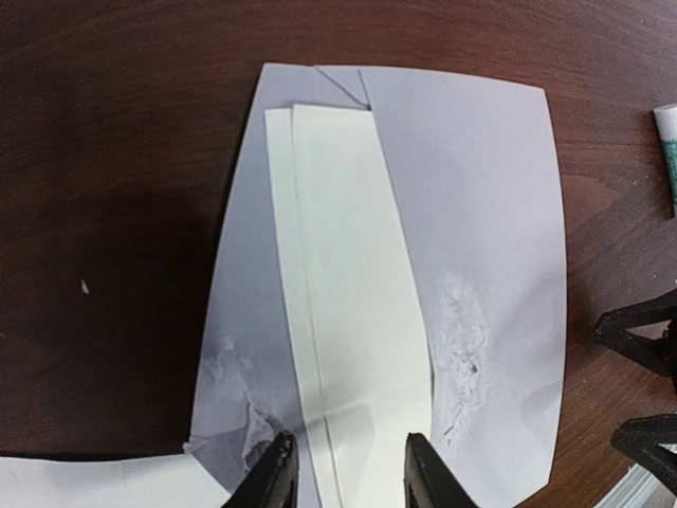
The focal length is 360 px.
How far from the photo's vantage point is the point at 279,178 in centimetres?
10.3

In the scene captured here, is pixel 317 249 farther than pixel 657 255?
No

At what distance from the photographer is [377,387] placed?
4.74 inches

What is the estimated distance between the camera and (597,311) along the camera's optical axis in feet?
0.543

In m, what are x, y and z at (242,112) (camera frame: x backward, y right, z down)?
(-0.098, -0.032, -0.046)

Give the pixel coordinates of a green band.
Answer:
[666, 139]

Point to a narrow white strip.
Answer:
(349,275)

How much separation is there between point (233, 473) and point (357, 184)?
108 millimetres

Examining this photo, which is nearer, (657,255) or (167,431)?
(167,431)

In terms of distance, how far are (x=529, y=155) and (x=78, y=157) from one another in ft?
0.552

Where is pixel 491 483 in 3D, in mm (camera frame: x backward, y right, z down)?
(-150, 74, 112)

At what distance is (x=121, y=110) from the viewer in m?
0.085

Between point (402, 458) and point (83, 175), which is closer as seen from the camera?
point (83, 175)

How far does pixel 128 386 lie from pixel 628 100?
30.3 cm

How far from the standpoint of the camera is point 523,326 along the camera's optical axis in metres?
0.143

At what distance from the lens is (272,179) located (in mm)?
103

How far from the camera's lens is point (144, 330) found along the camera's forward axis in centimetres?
9.4

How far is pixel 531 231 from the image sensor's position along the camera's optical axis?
0.139m

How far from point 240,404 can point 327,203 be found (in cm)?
7.0
